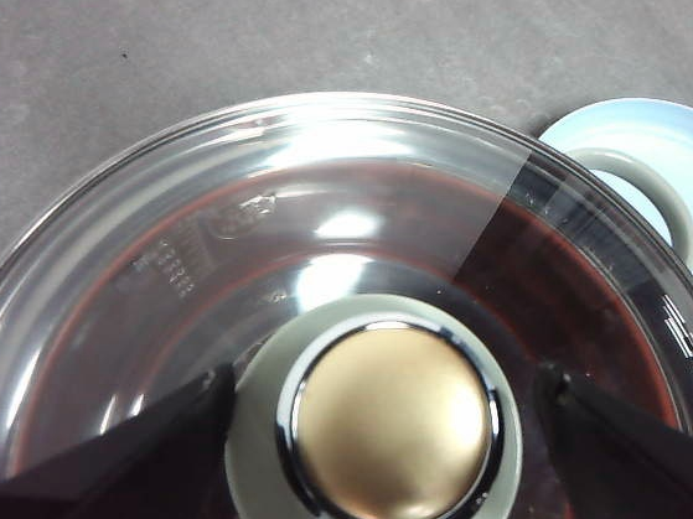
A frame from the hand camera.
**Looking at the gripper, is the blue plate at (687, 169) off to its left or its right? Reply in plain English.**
Confirmed: right.

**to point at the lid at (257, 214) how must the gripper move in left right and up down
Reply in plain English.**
Slide 47 mm to the left and 17 mm up.

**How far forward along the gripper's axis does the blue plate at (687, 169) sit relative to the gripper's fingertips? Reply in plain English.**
Roughly 267 mm ahead of the tips.

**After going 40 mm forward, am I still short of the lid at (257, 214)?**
yep

